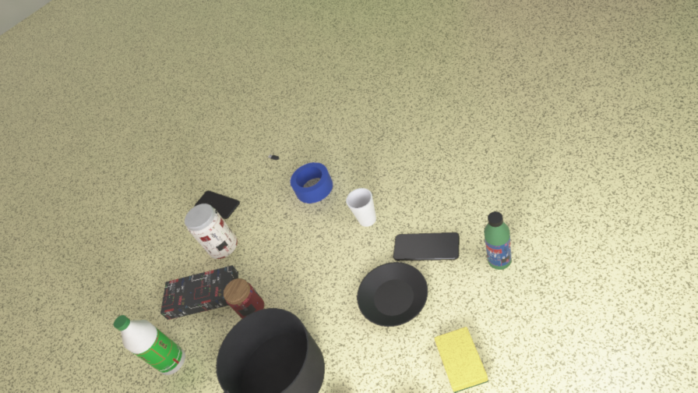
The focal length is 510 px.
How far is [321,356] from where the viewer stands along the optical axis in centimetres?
108.6

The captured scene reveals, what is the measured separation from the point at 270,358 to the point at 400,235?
0.42m

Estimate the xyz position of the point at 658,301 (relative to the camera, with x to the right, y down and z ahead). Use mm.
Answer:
(602, 204, 990)

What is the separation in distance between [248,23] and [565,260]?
1.68m

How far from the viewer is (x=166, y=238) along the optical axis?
148.1 centimetres

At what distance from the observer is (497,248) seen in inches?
41.86

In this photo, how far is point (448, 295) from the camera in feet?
3.67

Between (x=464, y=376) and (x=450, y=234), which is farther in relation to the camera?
(x=450, y=234)

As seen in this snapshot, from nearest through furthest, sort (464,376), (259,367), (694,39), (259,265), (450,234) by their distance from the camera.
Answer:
(464,376) → (259,367) → (450,234) → (259,265) → (694,39)

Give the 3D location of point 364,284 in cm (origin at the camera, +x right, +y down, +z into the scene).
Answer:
(3.5, 20.2, 117.5)

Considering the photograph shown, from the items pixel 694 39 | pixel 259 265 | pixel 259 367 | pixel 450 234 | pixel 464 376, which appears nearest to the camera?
pixel 464 376

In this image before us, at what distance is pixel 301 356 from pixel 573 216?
2.261ft

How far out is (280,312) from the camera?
3.569 ft

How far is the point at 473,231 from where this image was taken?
120.7 cm

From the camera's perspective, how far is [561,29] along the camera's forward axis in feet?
5.23

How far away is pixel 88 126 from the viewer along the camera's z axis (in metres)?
2.01

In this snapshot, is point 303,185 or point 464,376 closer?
point 464,376

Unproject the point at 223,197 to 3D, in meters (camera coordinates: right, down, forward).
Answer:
(-0.374, 0.003, 1.515)

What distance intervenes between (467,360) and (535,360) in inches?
5.15

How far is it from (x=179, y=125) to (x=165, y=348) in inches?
36.98

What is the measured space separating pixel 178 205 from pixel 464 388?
100.7cm

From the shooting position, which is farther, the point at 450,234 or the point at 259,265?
the point at 259,265

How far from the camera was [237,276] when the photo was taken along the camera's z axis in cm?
131.0
